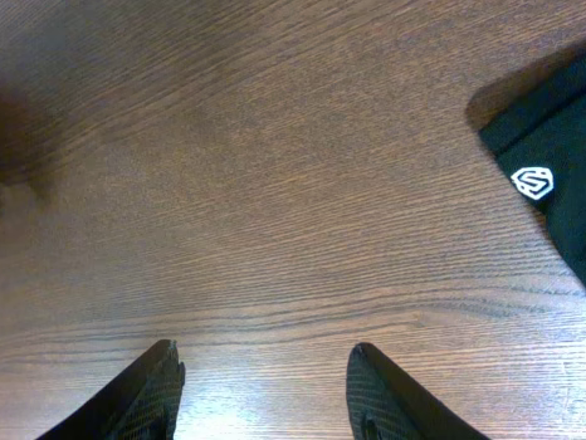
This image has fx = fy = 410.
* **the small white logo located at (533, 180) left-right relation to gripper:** Right.
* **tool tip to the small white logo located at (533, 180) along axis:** 0.107 m.
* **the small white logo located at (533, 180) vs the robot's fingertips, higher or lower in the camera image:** Higher.
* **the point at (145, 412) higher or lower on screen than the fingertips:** Lower.
